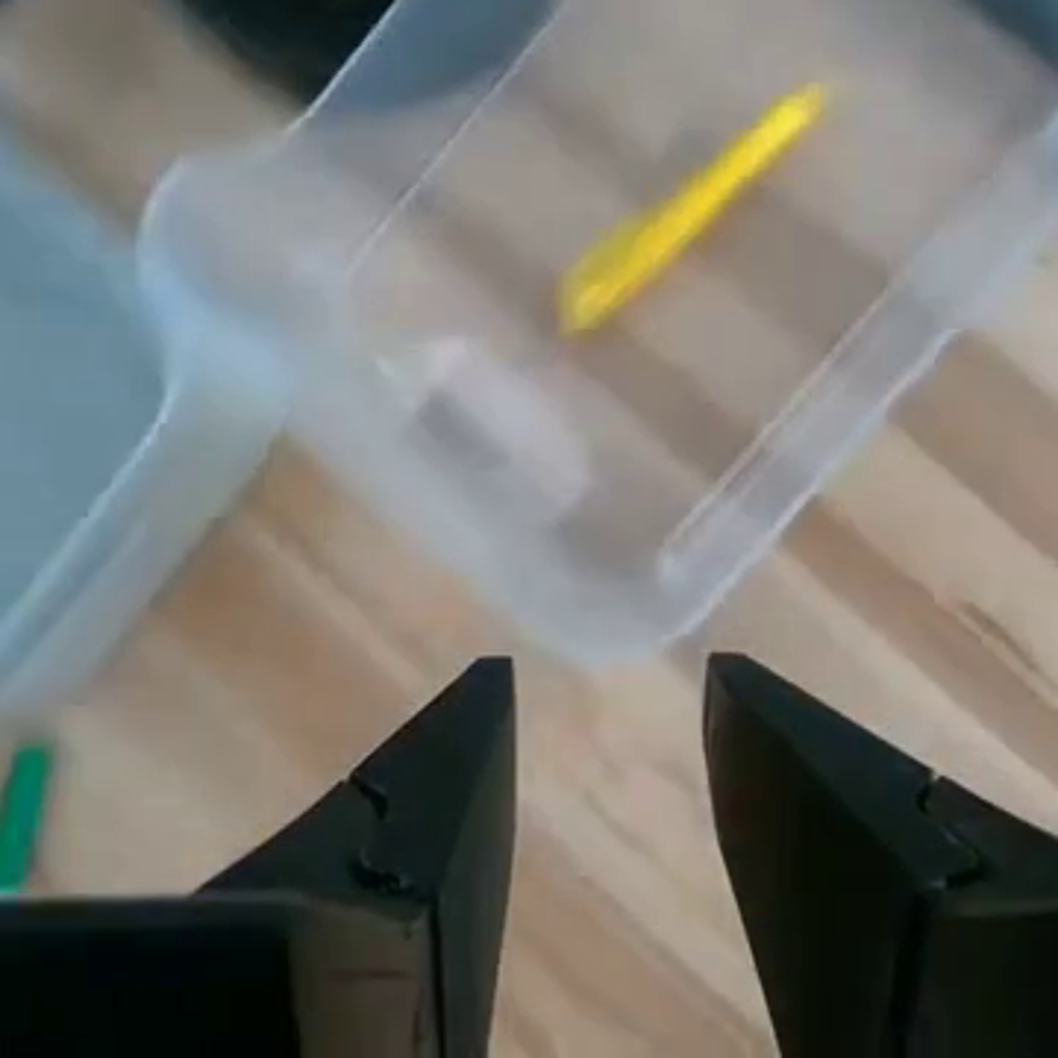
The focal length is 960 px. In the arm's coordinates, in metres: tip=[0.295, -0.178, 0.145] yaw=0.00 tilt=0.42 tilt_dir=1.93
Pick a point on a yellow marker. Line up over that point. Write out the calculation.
Yellow marker: at (645, 245)
Spot straight below the gripper: (654, 616)
Offset right in the picture ≈ -0.002 m
Offset up in the picture ≈ 0.100 m
Picture right, in the arm's axes = (cos(yaw), sin(yaw)) = (cos(0.00), sin(0.00)) = (1.000, 0.000)
Picture up, in the arm's axes = (-sin(yaw), cos(yaw)) = (0.000, 1.000)
Move = offset right * picture right + offset up * picture up = -0.002 * (1.000, 0.000) + 0.100 * (0.000, 1.000) = (-0.002, 0.100) m
New position = tip + move = (0.295, -0.178) + (-0.002, 0.100) = (0.293, -0.078) m
Distance to move = sqrt((-0.002)^2 + 0.100^2) = 0.100 m
Lined up before moving (within 0.02 m)? 0.100 >= 0.02, so no
